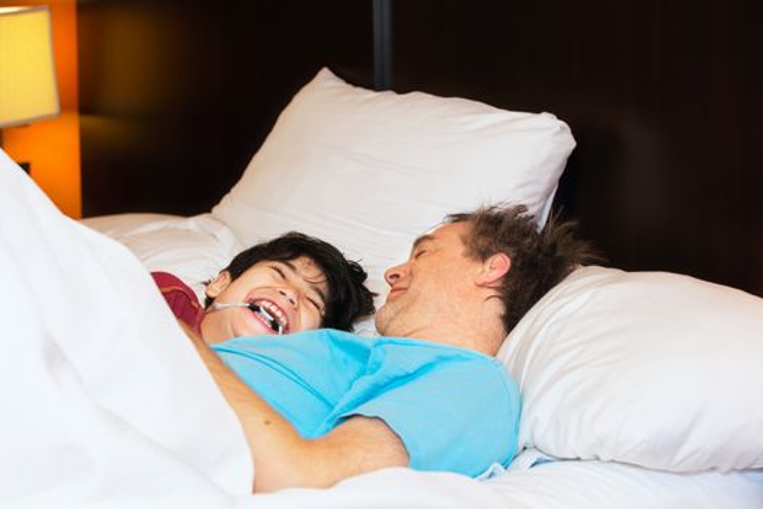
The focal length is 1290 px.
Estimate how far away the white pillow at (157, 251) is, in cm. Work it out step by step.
Opposite edges: (83, 219), (204, 302)
Physical size ≈ 26.3 cm
Size in pixels = √((204 - 83)² + (302 - 219)²) = 147 px
Depth = focal length · physical size / size in pixels = 1290 · 26.3 / 147 = 230.8 cm
